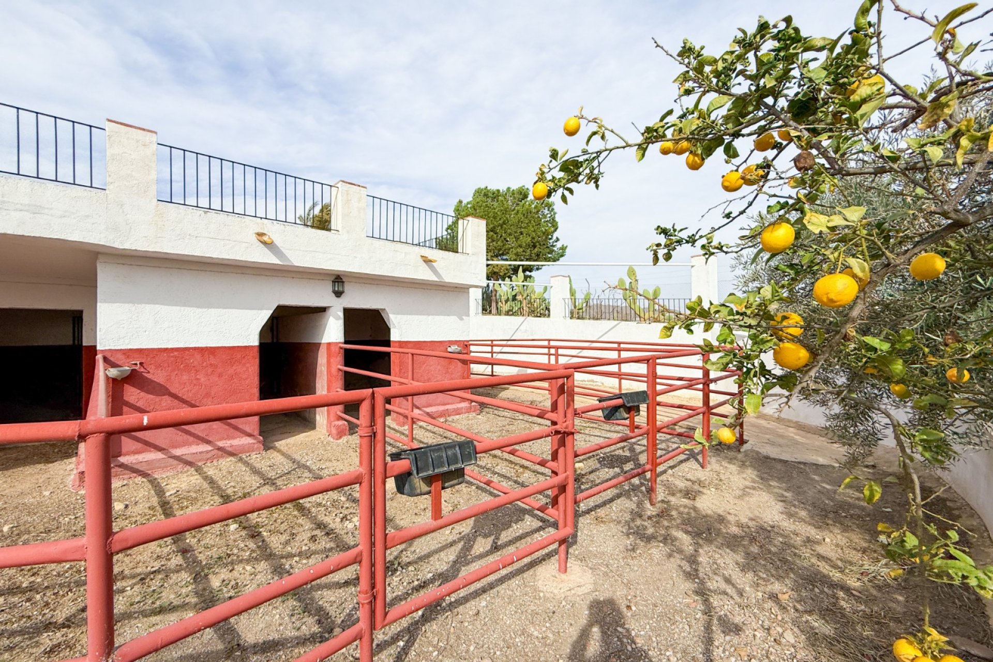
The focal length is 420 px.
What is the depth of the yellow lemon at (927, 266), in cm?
114.6
